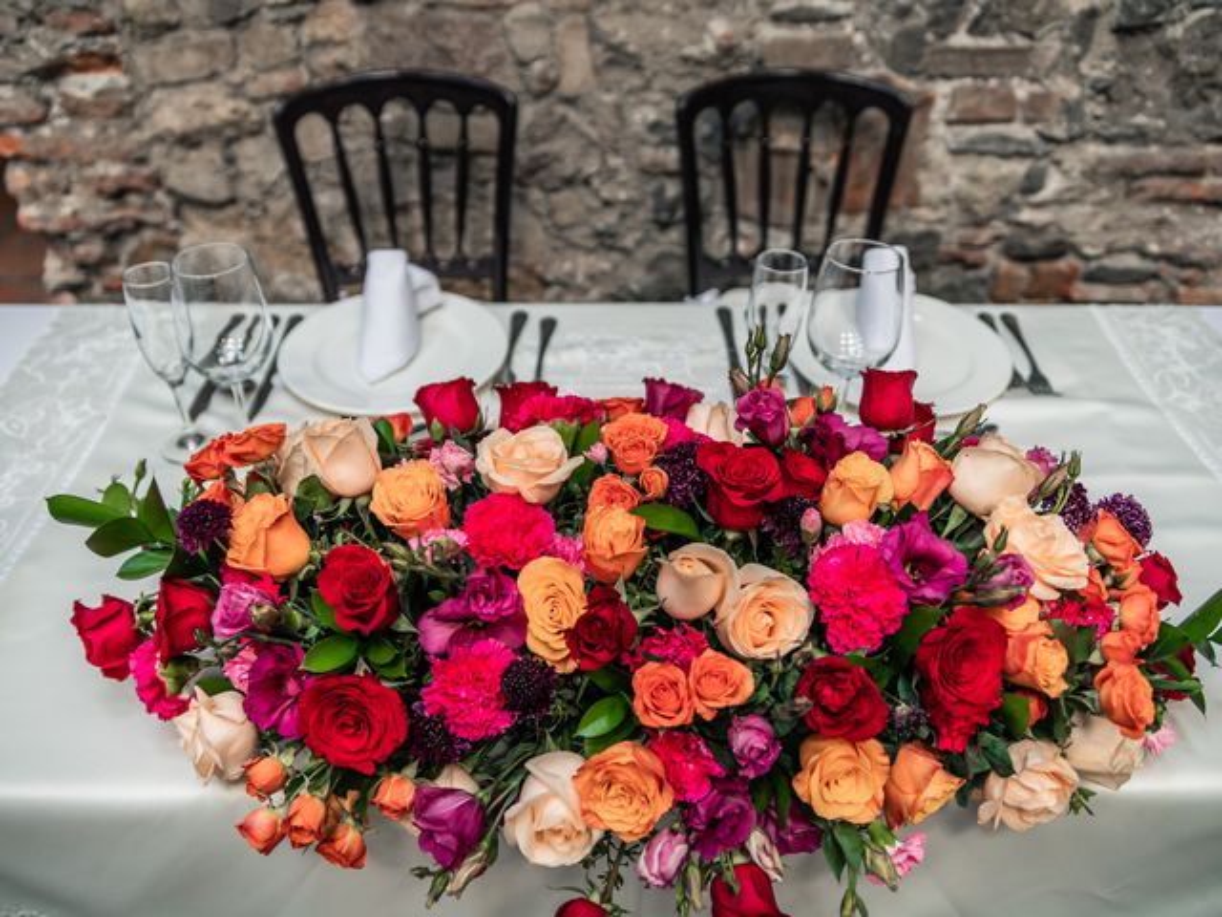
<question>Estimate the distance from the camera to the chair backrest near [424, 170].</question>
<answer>2.56 m</answer>
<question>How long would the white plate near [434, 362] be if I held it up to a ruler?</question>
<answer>0.30 m</answer>
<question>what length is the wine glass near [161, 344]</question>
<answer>0.23 m</answer>
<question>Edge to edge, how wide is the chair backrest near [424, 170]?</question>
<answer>0.40 m</answer>
